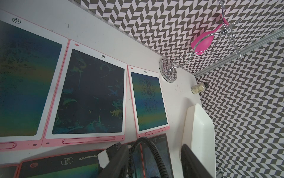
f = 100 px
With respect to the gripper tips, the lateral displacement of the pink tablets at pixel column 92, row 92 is 7 inches to the left.
